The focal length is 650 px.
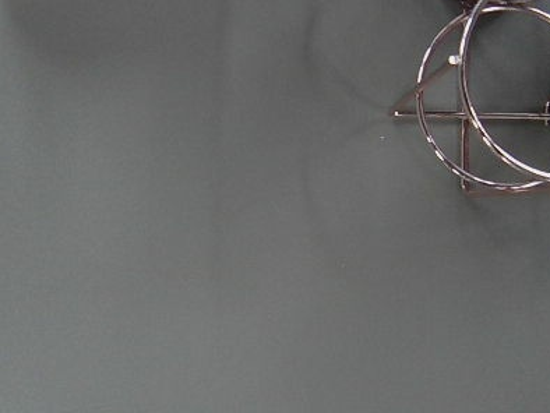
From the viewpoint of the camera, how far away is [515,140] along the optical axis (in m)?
0.369

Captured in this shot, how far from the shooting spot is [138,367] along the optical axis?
0.354 m

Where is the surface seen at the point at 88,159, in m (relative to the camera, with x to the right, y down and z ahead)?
(-0.103, -0.026, 0.356)

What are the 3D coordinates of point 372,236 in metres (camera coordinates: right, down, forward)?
(0.054, 0.017, 0.363)

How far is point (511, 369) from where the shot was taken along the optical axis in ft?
1.198

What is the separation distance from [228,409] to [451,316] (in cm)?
13.4

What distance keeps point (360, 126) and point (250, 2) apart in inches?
3.66

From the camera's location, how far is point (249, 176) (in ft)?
1.181

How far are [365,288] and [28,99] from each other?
21.3 cm

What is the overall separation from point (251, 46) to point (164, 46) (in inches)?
1.92

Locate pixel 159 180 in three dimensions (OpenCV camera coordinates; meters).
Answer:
(-0.064, -0.014, 0.357)

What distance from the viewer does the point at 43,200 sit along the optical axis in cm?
35.4

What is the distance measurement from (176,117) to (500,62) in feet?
0.607

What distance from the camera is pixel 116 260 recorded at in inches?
13.98

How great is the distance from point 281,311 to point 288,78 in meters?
0.130

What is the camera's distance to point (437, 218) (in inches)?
14.38

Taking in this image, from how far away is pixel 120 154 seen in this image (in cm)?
35.7

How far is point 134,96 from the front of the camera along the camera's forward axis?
0.358m
